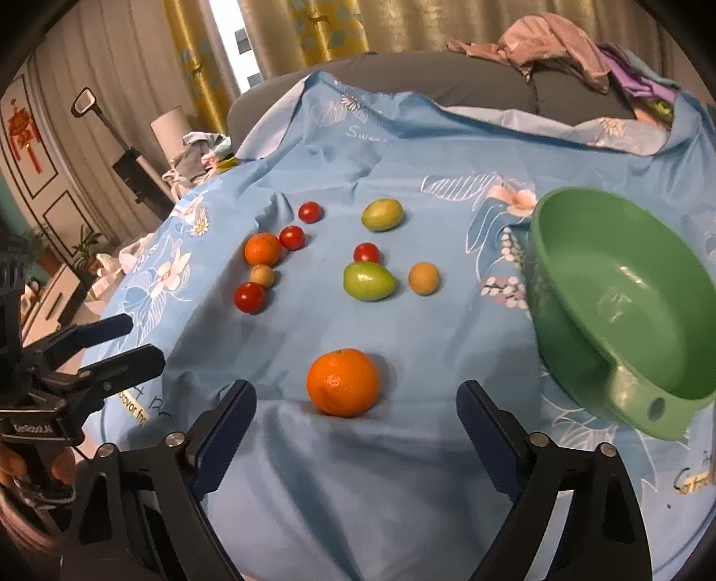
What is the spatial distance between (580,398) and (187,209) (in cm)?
65.4

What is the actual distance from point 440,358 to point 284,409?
0.110 metres

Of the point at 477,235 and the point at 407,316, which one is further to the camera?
the point at 477,235

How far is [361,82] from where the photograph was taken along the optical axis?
0.434 meters

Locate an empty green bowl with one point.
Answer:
(627, 286)

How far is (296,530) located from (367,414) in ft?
0.283

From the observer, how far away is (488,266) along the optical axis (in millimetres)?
220

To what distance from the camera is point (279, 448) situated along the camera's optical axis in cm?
14.4

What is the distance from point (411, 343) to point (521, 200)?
220 millimetres

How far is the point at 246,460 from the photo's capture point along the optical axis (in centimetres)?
14.5

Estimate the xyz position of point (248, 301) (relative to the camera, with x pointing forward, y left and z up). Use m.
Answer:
(0.243, 0.100, 0.005)

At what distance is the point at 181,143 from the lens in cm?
84.4

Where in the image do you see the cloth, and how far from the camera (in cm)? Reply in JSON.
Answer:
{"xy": [358, 491], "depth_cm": 13.3}

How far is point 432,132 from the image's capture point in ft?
1.515

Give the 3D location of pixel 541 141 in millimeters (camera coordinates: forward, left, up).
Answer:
(381, -367, 329)

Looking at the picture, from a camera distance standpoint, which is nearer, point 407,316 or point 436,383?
point 436,383

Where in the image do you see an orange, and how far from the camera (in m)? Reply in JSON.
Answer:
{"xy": [343, 381], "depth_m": 0.153}

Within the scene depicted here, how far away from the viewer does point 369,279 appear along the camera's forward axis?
22.0 centimetres

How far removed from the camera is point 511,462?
6.1 centimetres

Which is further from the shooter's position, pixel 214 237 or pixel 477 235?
pixel 214 237
